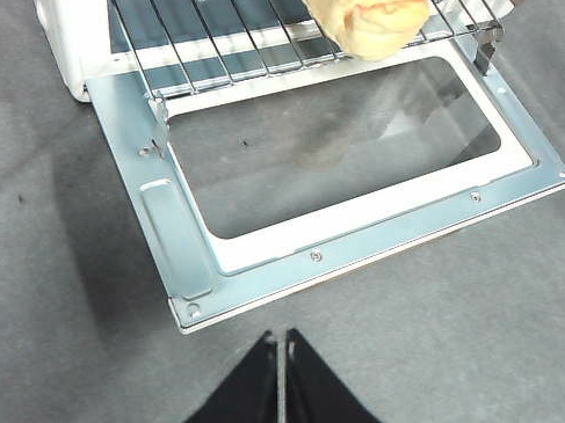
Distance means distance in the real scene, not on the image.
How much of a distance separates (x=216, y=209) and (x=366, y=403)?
0.151 metres

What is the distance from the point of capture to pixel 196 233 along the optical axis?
28.7 cm

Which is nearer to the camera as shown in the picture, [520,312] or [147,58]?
[147,58]

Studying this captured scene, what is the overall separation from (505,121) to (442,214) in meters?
0.108

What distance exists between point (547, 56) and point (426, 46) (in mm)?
138

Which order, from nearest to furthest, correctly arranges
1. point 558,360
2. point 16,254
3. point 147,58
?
point 16,254, point 147,58, point 558,360

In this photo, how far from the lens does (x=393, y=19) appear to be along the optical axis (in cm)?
30.6

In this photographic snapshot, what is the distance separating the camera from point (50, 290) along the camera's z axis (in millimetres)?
295

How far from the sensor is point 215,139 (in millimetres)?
367

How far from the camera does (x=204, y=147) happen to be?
1.188 ft

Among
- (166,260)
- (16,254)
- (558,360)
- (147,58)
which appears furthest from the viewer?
(558,360)

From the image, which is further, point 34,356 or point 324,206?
point 324,206

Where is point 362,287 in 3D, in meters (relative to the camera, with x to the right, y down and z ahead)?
(0.052, 0.050, 0.342)

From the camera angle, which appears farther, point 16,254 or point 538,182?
point 538,182

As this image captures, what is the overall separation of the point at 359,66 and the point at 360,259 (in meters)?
0.189

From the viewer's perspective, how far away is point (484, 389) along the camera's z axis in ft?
1.084

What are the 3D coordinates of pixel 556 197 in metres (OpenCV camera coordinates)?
(0.217, -0.011, 0.420)

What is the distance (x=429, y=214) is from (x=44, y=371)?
0.778ft

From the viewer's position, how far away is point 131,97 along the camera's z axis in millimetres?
316

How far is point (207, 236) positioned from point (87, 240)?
0.078 metres

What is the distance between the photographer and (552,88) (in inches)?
18.81

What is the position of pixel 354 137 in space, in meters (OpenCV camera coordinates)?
(0.054, -0.056, 0.397)

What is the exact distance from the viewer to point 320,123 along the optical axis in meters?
0.395
